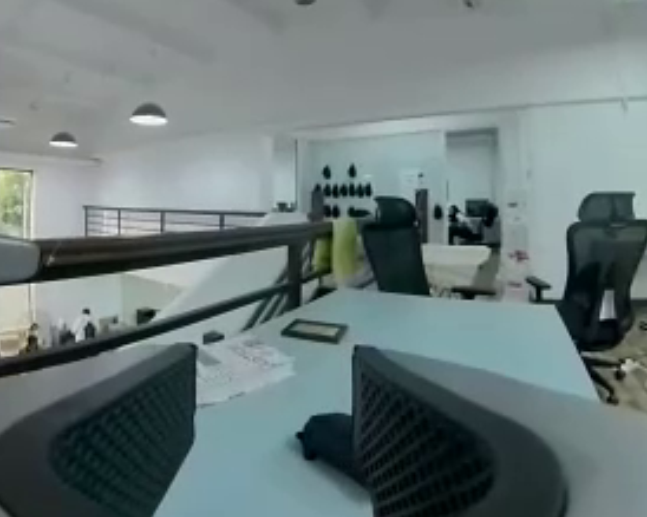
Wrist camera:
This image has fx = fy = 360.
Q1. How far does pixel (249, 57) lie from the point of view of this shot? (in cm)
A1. 442.2 centimeters

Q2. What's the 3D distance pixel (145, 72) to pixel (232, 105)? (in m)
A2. 1.637 meters

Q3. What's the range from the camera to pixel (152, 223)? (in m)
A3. 5.378 meters

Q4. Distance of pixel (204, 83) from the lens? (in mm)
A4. 4765 millimeters

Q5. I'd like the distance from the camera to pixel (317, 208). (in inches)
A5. 177.3 inches

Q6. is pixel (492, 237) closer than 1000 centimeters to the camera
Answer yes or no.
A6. Yes

